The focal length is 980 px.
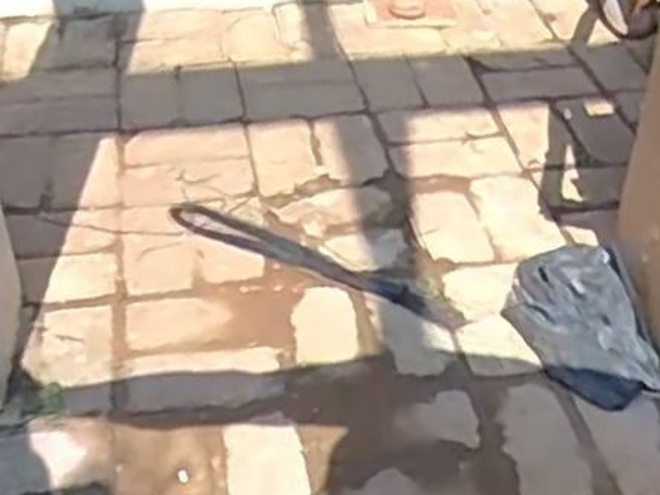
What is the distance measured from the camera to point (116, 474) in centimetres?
111.6

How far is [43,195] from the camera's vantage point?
157.0 cm

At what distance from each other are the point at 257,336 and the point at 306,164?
0.433 metres

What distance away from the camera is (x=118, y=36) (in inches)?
81.50

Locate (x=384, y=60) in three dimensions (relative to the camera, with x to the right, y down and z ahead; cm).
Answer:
(10.8, -37.4, 196.0)

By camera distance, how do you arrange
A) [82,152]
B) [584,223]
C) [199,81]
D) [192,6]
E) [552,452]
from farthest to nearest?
[192,6], [199,81], [82,152], [584,223], [552,452]

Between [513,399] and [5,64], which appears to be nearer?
[513,399]

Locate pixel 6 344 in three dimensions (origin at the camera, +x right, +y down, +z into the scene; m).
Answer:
(-0.420, 0.125, 1.257)

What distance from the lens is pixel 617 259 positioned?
141.1 cm

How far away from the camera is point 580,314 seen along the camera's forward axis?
128.0cm

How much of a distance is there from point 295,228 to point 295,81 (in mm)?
507

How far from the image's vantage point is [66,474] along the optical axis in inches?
43.87

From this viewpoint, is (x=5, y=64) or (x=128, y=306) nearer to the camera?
(x=128, y=306)

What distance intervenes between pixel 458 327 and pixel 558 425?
0.674 feet

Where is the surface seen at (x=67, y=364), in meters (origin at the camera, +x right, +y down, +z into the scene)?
(-0.343, 0.154, 1.268)

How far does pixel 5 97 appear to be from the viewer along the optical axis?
1.846 metres

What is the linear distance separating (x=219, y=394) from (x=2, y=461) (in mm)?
271

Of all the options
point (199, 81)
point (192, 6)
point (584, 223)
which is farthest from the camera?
point (192, 6)

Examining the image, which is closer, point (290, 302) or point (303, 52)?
point (290, 302)

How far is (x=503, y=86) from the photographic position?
1856 millimetres

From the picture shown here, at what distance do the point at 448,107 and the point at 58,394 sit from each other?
90.2 cm

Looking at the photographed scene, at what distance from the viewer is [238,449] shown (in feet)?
3.799

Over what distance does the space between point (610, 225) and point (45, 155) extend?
0.936 metres
